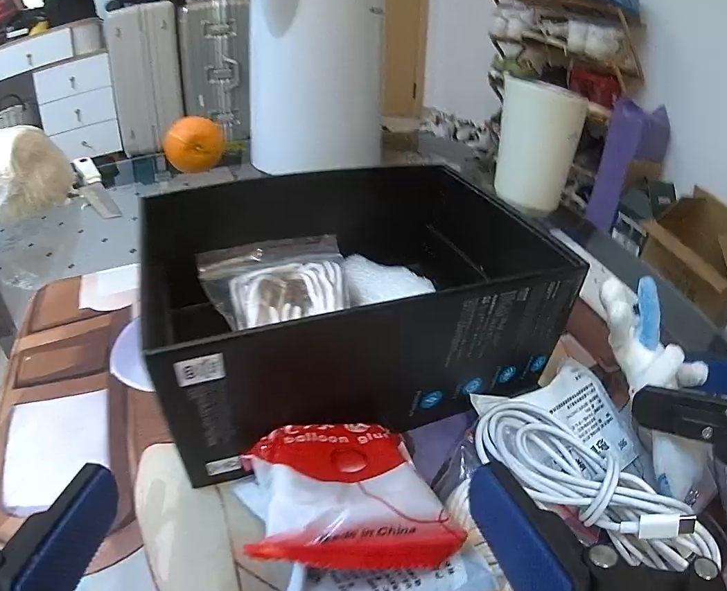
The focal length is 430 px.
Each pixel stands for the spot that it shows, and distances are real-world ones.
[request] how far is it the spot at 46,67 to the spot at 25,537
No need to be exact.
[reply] 198 centimeters
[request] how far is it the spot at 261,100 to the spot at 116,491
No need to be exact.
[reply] 39 centimeters
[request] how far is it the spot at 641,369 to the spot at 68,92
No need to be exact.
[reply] 200 centimeters
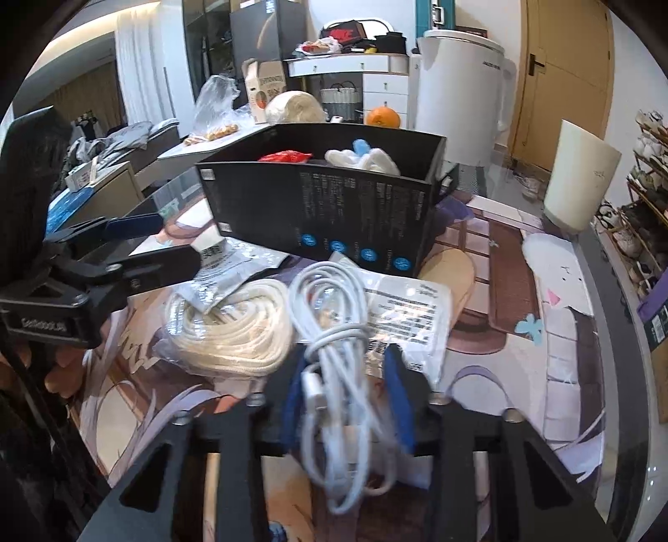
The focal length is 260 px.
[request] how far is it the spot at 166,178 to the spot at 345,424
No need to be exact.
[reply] 149 centimeters
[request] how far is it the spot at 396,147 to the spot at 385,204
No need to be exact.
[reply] 11 centimeters
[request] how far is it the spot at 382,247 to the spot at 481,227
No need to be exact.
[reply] 13 centimeters
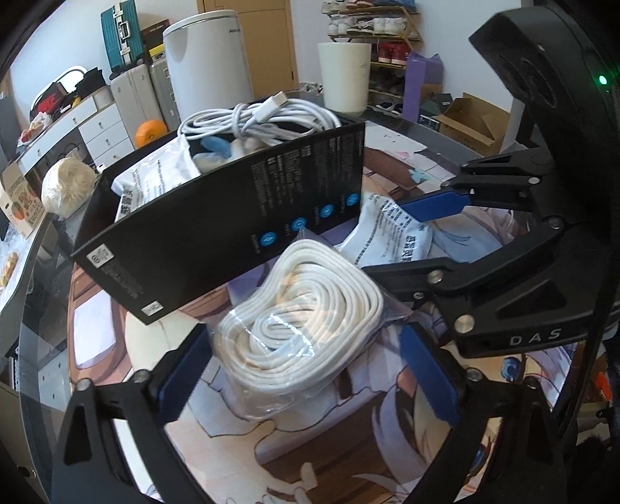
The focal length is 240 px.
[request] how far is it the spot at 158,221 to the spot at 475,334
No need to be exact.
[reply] 14 centimeters
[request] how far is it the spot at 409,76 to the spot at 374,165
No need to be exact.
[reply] 132 centimeters
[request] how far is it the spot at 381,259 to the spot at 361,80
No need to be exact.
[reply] 30 centimeters
